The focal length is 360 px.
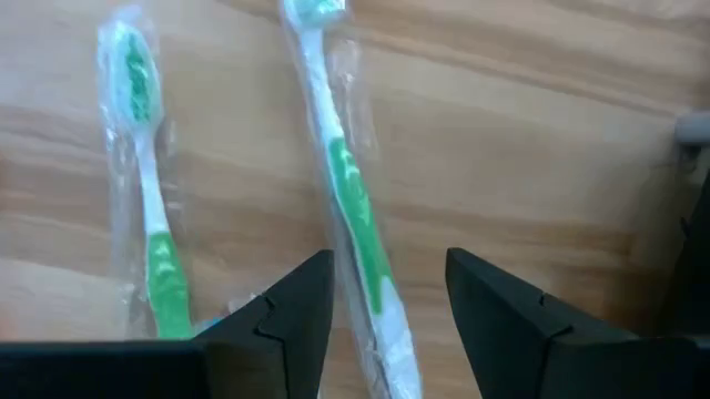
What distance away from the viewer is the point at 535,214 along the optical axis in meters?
0.133

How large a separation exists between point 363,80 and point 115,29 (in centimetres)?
8.3

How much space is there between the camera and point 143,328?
0.131 m

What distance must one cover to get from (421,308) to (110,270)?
11.4 cm

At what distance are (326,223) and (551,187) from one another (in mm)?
84

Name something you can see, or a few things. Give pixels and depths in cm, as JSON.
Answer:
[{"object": "wrapped green-and-white brush", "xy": [354, 211], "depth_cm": 12.4}]

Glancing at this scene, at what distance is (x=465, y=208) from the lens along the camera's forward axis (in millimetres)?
132

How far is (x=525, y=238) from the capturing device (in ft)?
0.440

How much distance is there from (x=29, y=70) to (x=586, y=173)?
0.197 m

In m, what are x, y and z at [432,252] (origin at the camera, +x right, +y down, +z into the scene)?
(0.026, 0.019, 0.133)

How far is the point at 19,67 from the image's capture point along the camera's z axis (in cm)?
11.9

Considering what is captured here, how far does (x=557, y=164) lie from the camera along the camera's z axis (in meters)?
0.131

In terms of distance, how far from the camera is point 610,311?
0.458 feet

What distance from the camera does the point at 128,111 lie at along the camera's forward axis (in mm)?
116

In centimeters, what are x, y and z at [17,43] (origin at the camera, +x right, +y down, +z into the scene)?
(-11.4, -5.2, 11.8)
